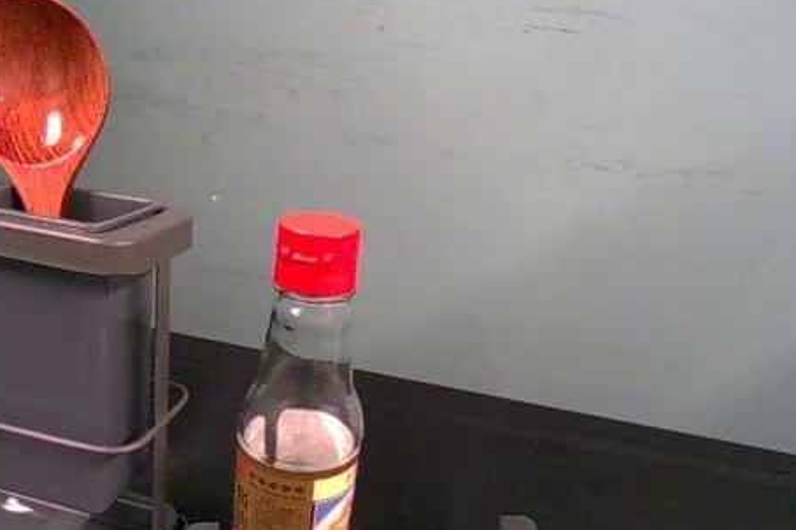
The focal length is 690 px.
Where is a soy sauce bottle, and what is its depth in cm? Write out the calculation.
Pixel: (311, 343)
Edge pixels: (237, 422), (362, 437)
Size in pixels = sqrt((362 - 237)^2 + (437 - 422)^2) = 126 px
Real size: about 4.7 cm
Distance from the camera = focal length * real size / size in pixels = 690 * 4.7 / 126 = 25.7 cm
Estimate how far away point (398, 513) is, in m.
0.374
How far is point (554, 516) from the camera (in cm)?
38.3
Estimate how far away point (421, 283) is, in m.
0.825
